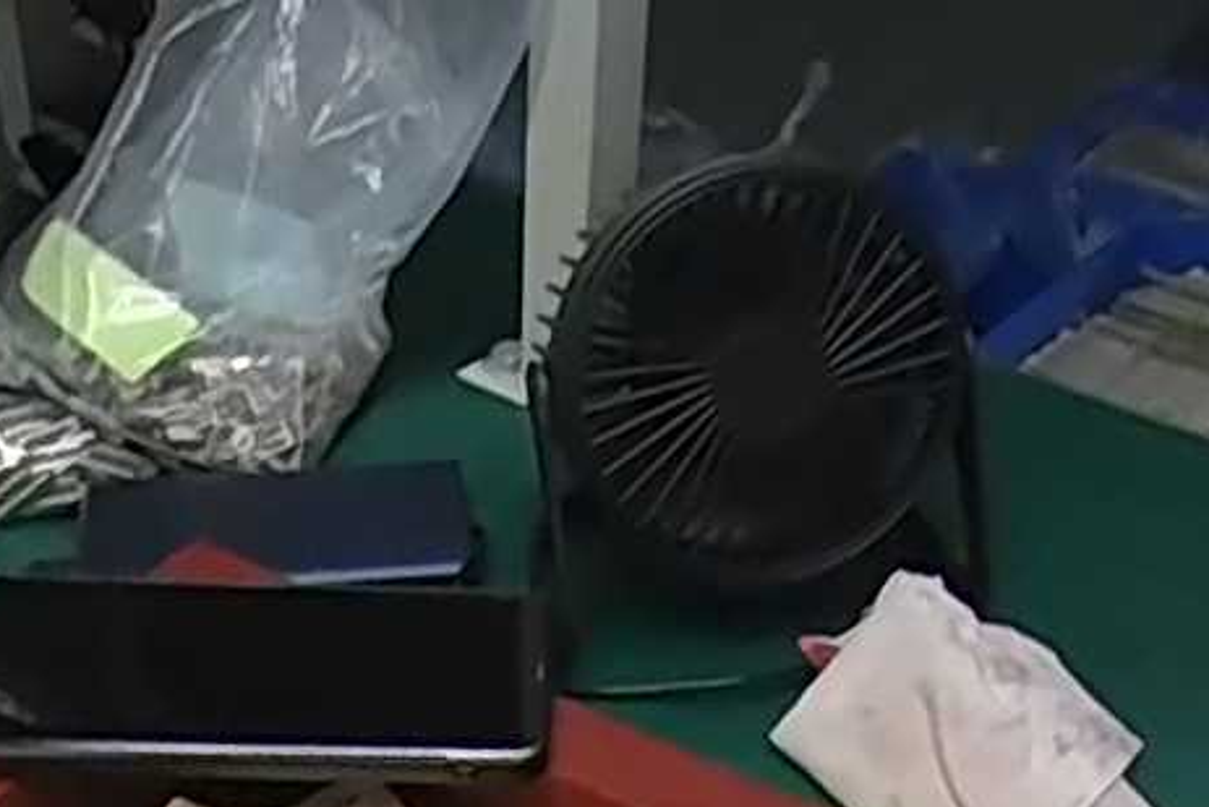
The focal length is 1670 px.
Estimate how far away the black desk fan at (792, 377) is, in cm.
52.6
